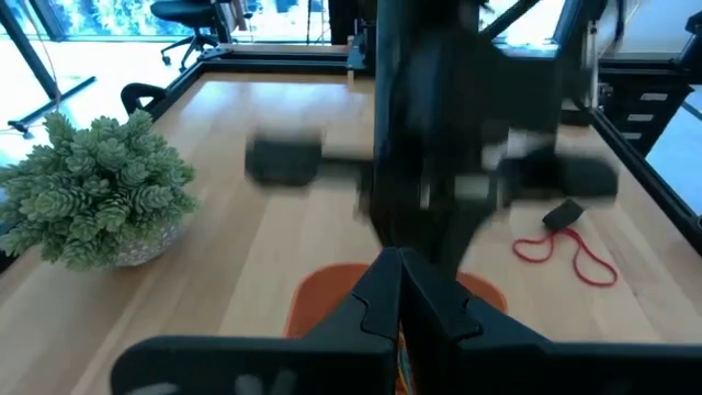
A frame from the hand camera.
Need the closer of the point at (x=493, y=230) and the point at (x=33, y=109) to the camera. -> The point at (x=493, y=230).
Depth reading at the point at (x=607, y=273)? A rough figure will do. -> 35cm.
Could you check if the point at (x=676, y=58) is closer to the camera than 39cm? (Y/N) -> N.
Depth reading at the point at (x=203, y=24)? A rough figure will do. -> 263cm.
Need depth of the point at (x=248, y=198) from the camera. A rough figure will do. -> 44cm.
